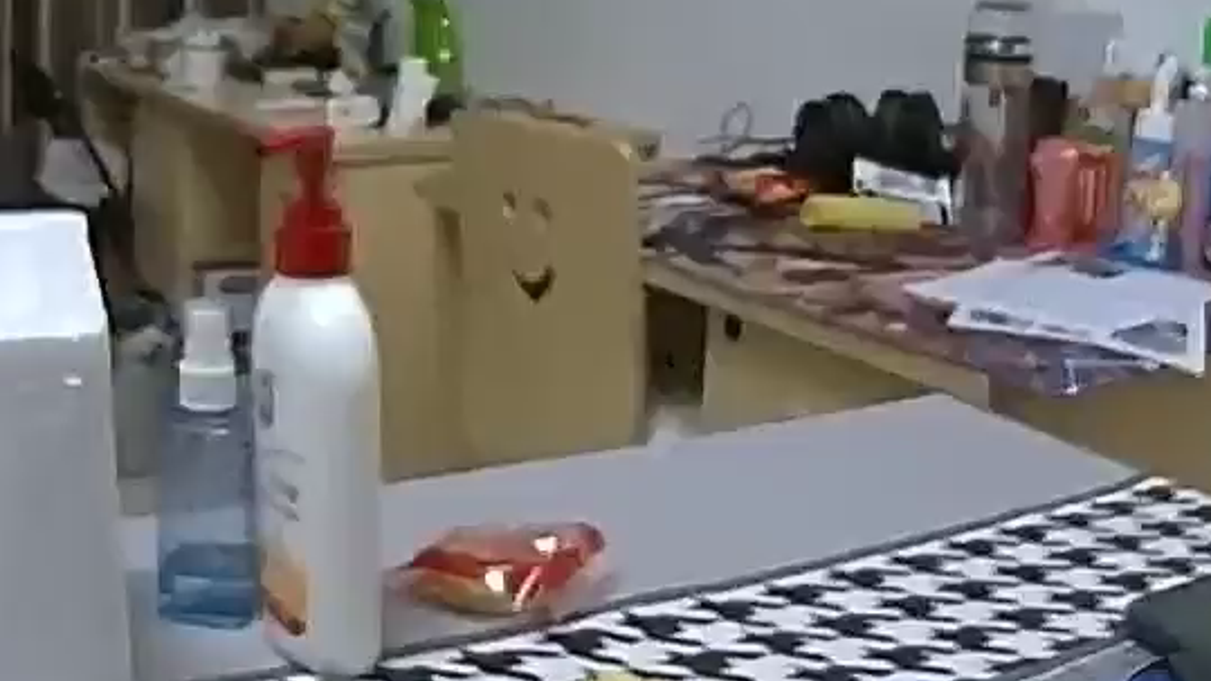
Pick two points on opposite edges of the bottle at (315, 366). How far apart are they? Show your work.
Actual size ≈ 19.5 cm
Opposite edges: (309, 133), (324, 672)
Size in the image = √((324 - 309)² + (672 - 133)²) = 539 px
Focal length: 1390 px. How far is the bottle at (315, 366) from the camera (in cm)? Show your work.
Distance = focal length × actual size / size in the image = 1390 × 19.5 / 539 = 50.3 cm
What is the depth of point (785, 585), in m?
0.583
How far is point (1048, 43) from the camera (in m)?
1.479
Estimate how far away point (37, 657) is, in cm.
36.2
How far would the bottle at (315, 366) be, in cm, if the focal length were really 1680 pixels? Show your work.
Distance = focal length × actual size / size in the image = 1680 × 19.5 / 539 = 60.8 cm
